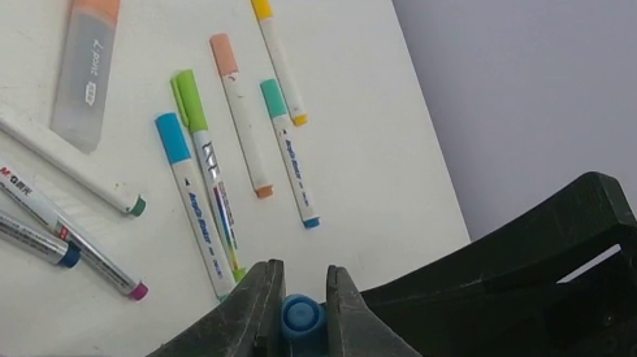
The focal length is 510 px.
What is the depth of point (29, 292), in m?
0.226
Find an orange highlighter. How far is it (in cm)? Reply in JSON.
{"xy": [90, 44], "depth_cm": 26.5}
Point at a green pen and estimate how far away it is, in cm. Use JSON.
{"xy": [18, 122], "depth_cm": 22.9}
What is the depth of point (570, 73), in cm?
64.2
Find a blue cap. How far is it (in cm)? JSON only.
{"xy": [300, 318], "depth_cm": 13.2}
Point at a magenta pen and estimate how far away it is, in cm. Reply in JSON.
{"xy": [11, 179], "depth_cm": 22.2}
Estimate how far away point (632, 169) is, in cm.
62.8
